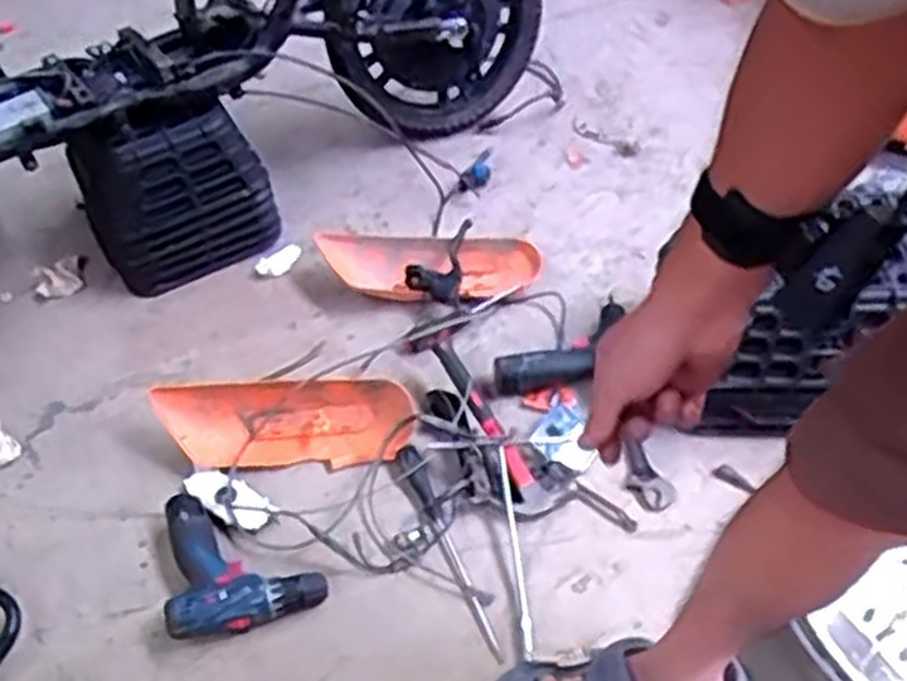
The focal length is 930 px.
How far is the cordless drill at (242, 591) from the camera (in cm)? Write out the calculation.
Opposite edges: (168, 600), (325, 599)
Physical span ≈ 18.6 cm
Span in pixels = √((325 - 168)² + (600 - 599)²) = 157 px
Distance from the camera = focal length × physical span / span in pixels = 930 × 18.6 / 157 = 110.2 cm
